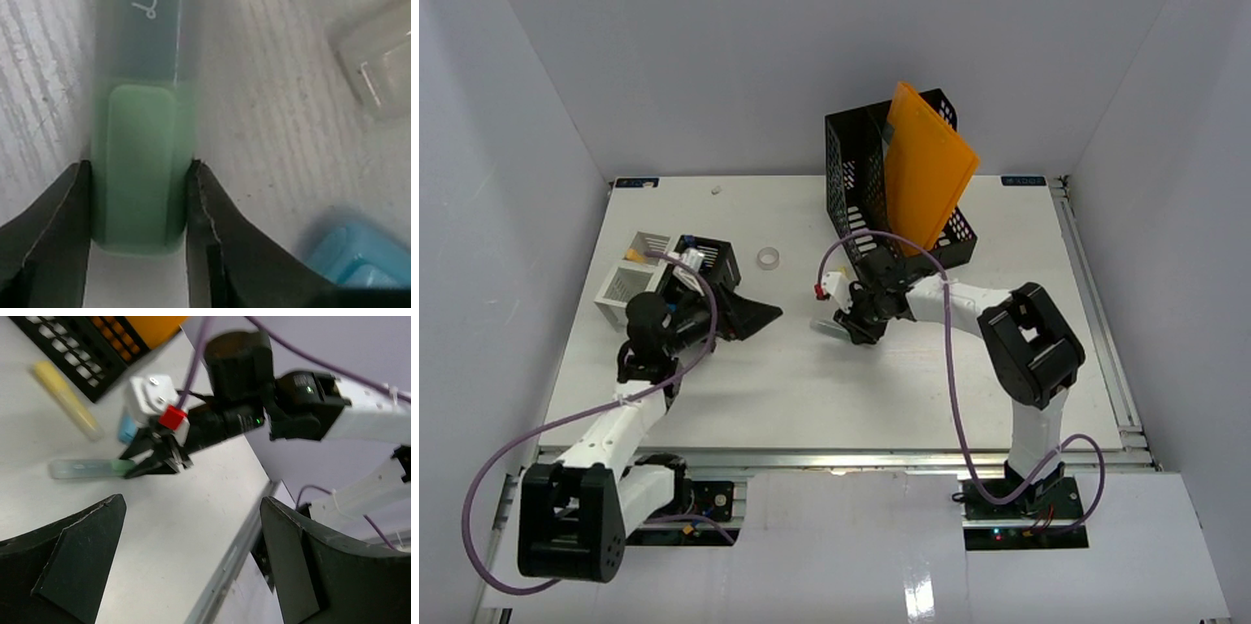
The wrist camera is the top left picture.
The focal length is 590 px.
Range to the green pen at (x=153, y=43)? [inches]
roughly 4.9 in

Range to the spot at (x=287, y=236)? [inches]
roughly 6.3 in

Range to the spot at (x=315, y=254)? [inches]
roughly 6.2 in

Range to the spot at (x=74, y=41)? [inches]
roughly 5.4 in

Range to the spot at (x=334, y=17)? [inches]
roughly 5.4 in

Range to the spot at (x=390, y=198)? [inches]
roughly 6.2 in

